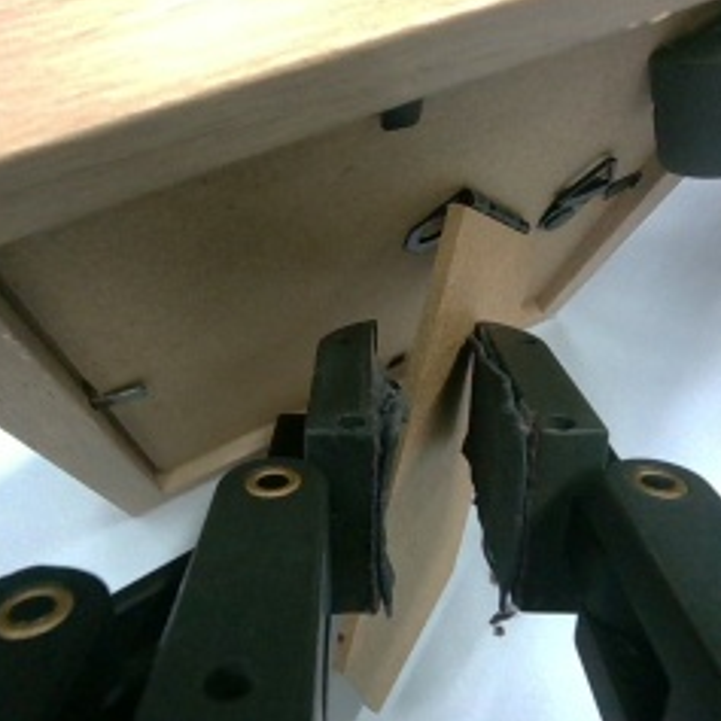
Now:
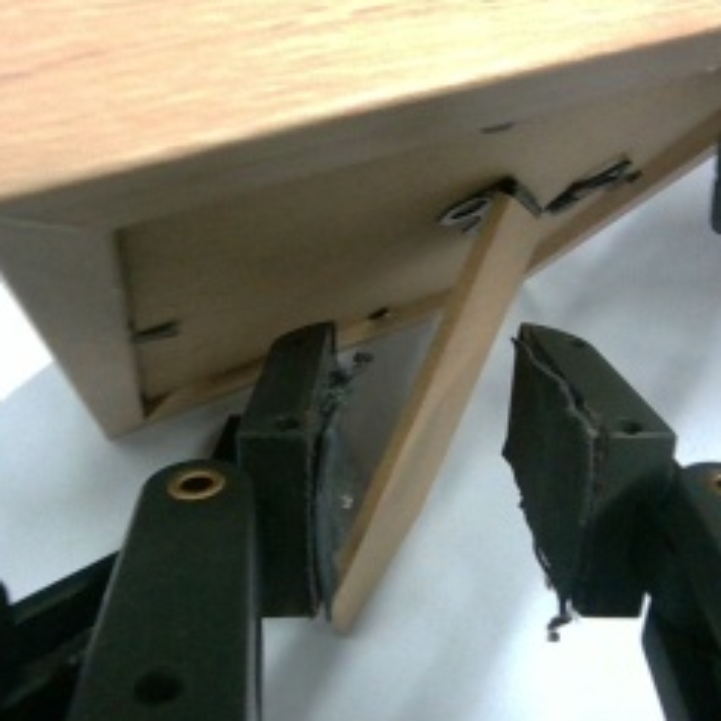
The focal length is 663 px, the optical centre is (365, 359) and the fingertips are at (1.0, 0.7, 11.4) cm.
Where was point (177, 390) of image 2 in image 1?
[190, 458]
